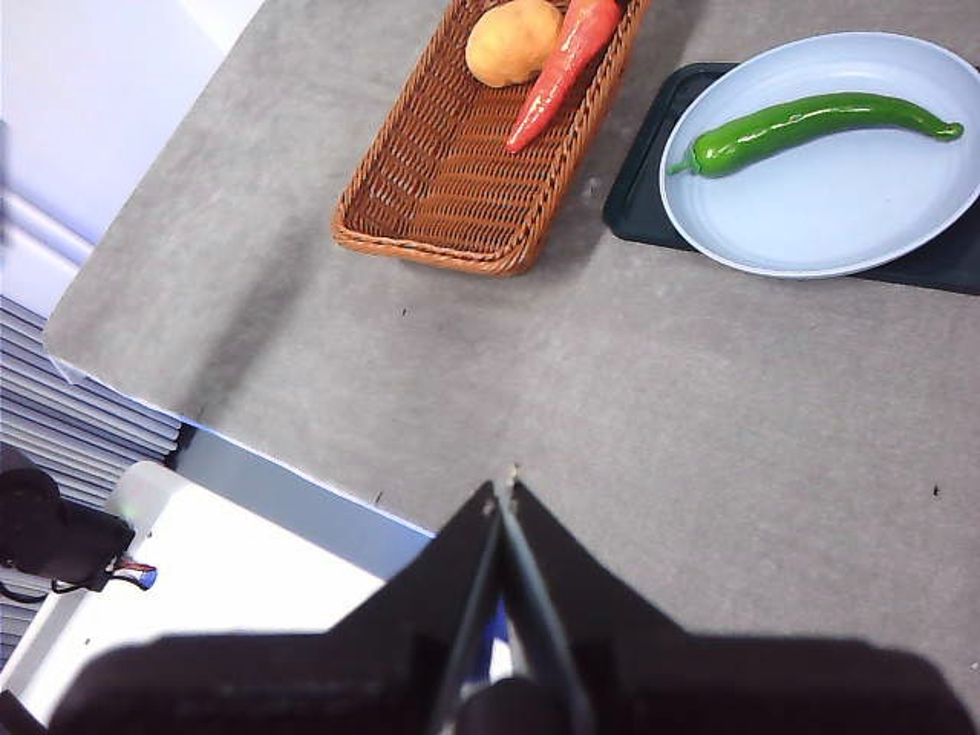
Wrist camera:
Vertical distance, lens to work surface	40.6 centimetres
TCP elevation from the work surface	29.4 centimetres
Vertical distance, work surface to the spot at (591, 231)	0.0 centimetres
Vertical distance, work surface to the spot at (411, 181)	1.8 centimetres
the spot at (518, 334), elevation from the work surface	0.0 centimetres
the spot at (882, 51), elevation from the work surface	2.0 centimetres
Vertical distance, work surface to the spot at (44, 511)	8.6 centimetres
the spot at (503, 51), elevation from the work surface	5.4 centimetres
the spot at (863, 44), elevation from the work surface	2.2 centimetres
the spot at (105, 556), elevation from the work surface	1.7 centimetres
